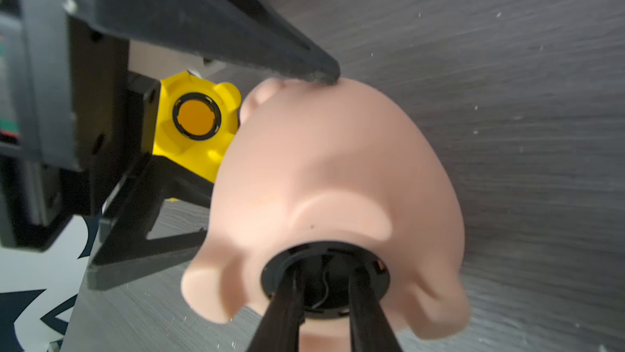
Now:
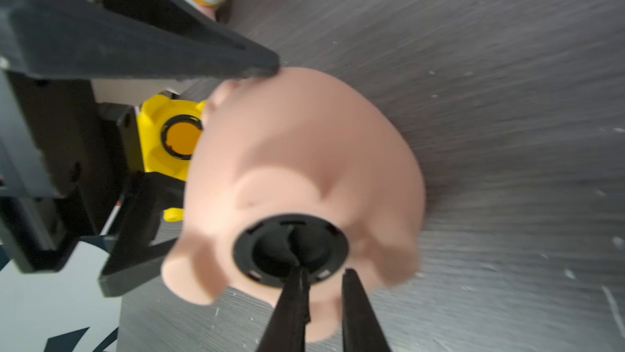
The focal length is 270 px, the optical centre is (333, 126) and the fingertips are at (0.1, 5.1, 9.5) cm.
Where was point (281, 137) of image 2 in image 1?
[347, 156]
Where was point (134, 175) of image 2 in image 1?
[142, 156]
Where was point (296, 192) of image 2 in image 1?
[361, 222]
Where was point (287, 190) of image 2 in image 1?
[352, 218]
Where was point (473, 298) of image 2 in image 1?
out of view
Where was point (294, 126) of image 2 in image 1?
[360, 147]
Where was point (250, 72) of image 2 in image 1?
[315, 76]
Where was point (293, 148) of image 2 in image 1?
[362, 172]
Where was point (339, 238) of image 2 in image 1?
[383, 276]
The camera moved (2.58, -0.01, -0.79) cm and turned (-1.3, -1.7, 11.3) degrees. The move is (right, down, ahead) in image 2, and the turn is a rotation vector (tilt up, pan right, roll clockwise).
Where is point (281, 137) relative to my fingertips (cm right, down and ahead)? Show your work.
Same point in image 1: (347, 156)
Lens distortion: small
Without the rotation = (347, 156) rotated by (1.3, 1.7, -11.3) degrees = (360, 146)
Shift in x = 360 - 281 = 79 px
Pixels from centre = 360 - 333 = 27 px
Depth = (focal length * move right - pixels from centre * move ahead) / shift = (270 * 2.58 - 27 * (-0.79)) / 79 = (696.6 - (-21.33)) / 79 = 717.93 / 79 = 9.1 cm
Right of the camera = (x - centre x) * depth / focal length = (281 - 333) * 9.1 / 270 = -1.8 cm
Down from the camera = (y - centre y) * depth / focal length = (137 - 126) * 9.1 / 270 = 0.4 cm
From the fingertips = (right, down, depth) - fingertips = (-1.8, 0.4, 9.1) - (0.1, 5.1, 9.5) = (-1.9, -4.7, -0.4) cm
Between the fingers? no
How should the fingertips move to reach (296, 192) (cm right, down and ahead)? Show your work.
Same point in image 1: (361, 222)
Lens distortion: small
Without the rotation = (361, 222) rotated by (1.3, 1.7, -11.3) degrees = (386, 208)
Shift in x = 386 - 296 = 90 px
Pixels from centre = 386 - 333 = 53 px
Depth = (focal length * move right - pixels from centre * move ahead) / shift = (270 * 2.58 - 53 * (-0.79)) / 90 = (696.6 - (-41.87)) / 90 = 738.47 / 90 = 8.2 cm
Right of the camera = (x - centre x) * depth / focal length = (296 - 333) * 8.2 / 270 = -1.1 cm
Down from the camera = (y - centre y) * depth / focal length = (192 - 126) * 8.2 / 270 = 2.0 cm
From the fingertips = (right, down, depth) - fingertips = (-1.1, 2.0, 8.2) - (0.1, 5.1, 9.5) = (-1.2, -3.1, -1.3) cm
Between the fingers? no
